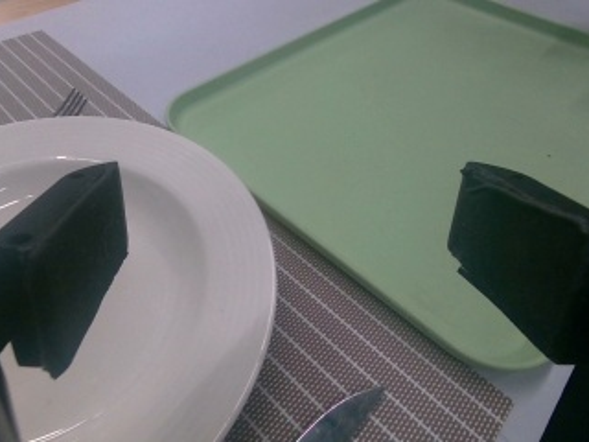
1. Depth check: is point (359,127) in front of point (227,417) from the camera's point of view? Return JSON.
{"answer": false}
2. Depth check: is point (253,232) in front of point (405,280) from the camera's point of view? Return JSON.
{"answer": true}
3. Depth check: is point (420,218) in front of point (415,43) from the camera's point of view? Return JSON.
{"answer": true}
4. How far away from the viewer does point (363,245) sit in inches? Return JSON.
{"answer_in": 8.8}
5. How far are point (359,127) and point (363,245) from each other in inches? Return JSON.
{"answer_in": 4.2}
